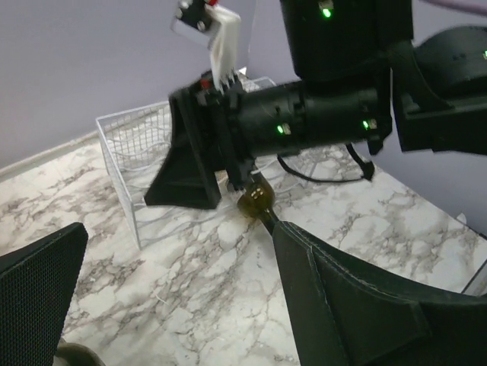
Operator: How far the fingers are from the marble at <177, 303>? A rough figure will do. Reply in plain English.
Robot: The marble at <177, 303> sits 42 centimeters from the gripper's fingertips.
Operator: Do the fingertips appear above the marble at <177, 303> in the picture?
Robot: Yes.
